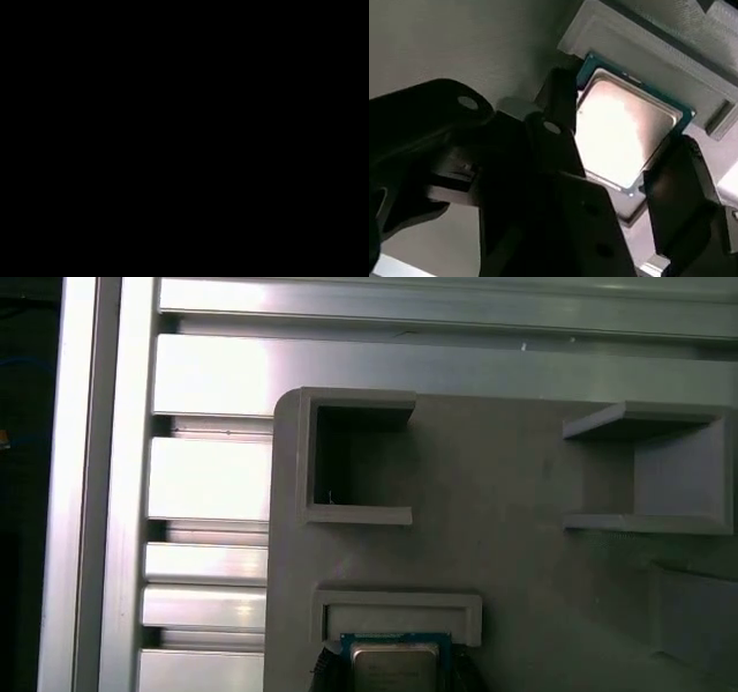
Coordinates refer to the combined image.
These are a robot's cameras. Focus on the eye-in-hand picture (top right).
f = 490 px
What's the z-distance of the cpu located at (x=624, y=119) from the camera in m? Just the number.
0.145
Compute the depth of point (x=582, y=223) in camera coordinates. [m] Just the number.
0.083
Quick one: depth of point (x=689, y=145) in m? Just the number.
0.145
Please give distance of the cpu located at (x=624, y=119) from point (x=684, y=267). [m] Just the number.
0.048
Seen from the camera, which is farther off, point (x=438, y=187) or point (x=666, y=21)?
point (x=666, y=21)
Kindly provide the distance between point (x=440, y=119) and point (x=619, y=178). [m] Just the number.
0.072
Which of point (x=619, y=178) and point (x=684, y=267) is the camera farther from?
point (x=619, y=178)
